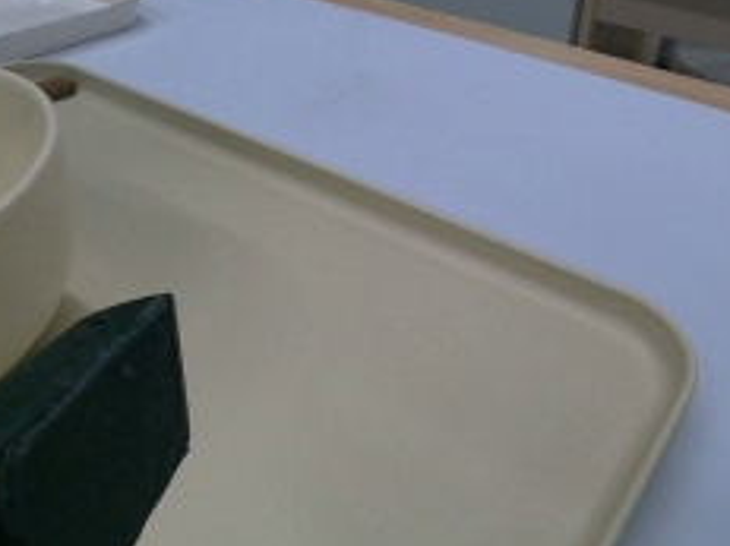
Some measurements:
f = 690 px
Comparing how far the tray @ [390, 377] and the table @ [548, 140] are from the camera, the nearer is the tray.
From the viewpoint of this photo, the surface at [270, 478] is 187 mm away.
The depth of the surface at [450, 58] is 435 mm.
